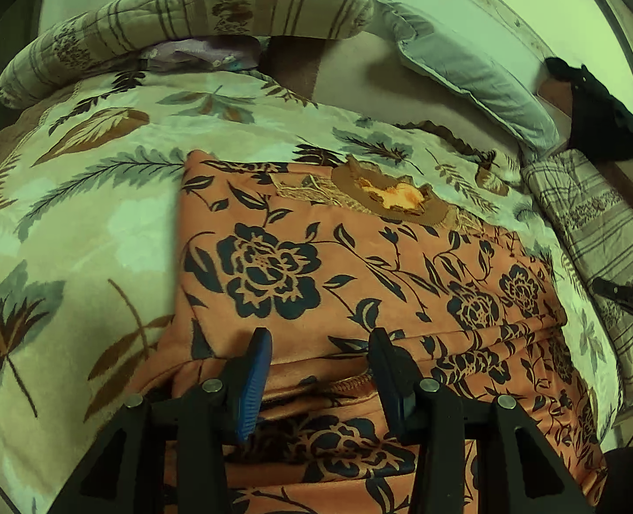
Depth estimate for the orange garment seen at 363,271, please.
18.5 cm
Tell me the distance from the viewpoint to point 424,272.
21.5 cm
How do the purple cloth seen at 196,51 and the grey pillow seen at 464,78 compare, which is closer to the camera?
the purple cloth
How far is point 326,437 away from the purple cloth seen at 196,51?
50.9 cm
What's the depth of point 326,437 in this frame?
12.0 cm
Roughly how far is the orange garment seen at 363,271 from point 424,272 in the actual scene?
6.6 cm
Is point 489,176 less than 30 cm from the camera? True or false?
false
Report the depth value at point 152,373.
10.2 cm
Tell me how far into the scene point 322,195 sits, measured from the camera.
25.8 cm
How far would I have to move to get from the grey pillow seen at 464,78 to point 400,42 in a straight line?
15.7 cm
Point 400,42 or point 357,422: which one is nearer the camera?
point 357,422
